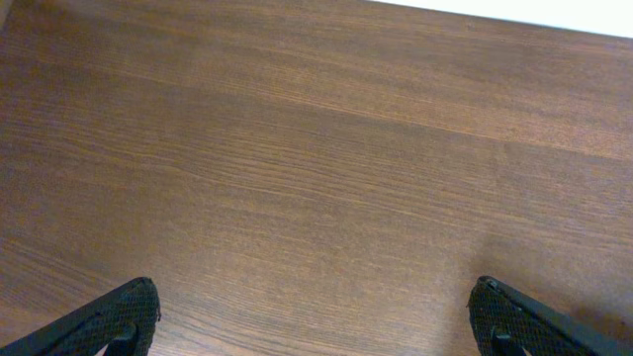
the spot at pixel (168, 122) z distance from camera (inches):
14.6
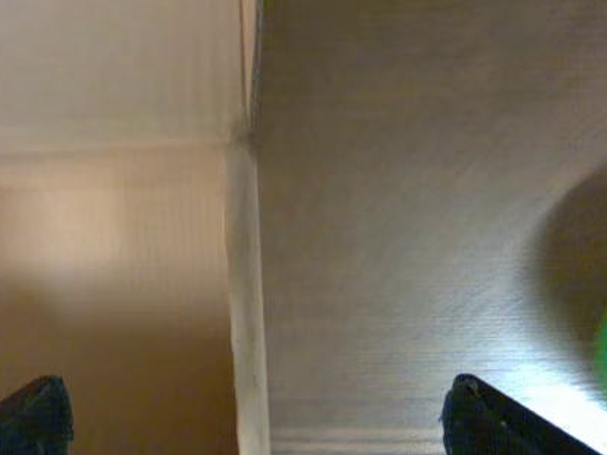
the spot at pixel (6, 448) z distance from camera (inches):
2.7
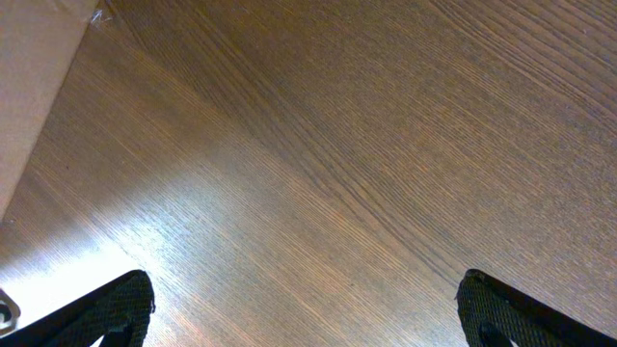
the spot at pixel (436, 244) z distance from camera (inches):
10.4
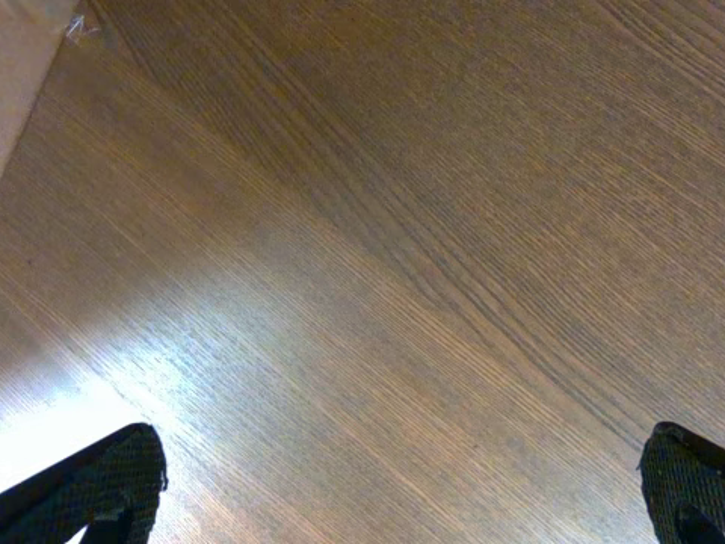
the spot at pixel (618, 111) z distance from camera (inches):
9.2
